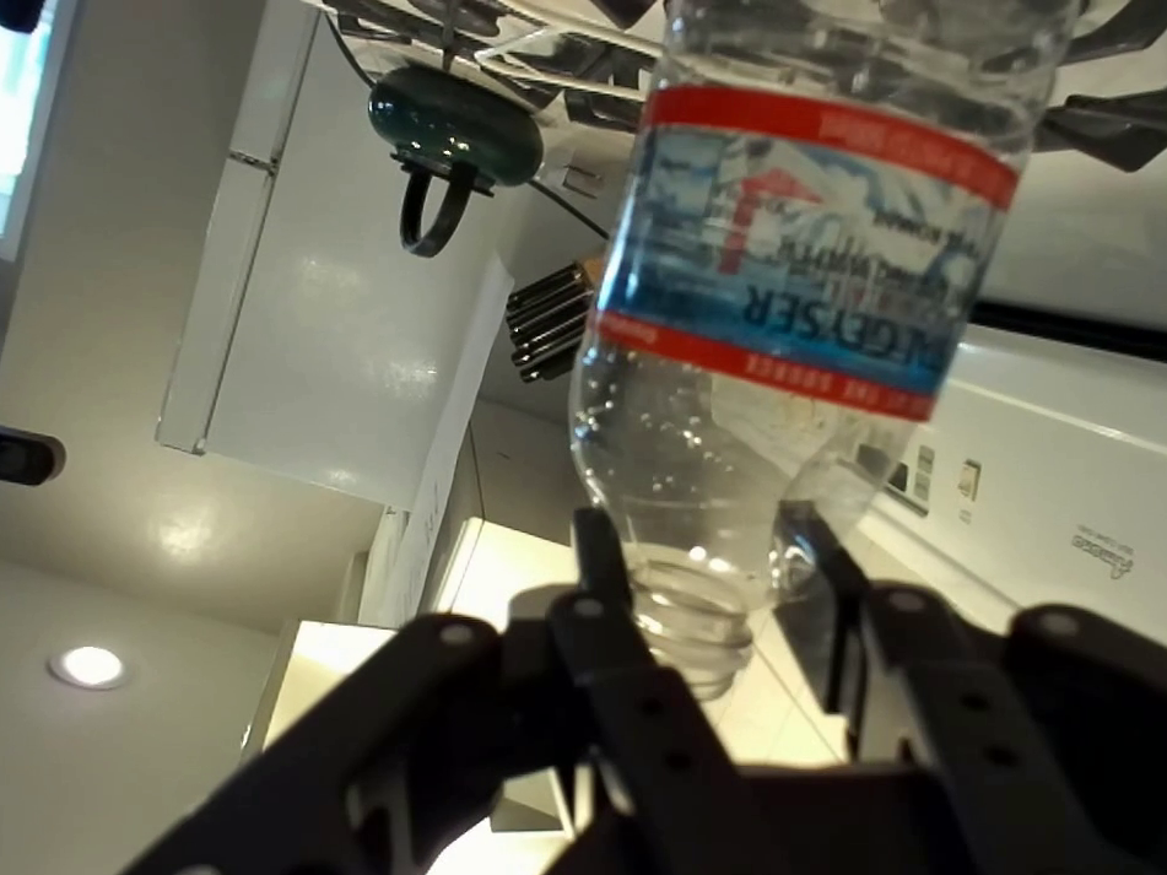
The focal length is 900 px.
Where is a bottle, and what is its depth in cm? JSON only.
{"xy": [843, 112], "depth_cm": 11.9}
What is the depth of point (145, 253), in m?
2.354
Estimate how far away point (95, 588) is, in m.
2.508
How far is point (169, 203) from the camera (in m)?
2.344
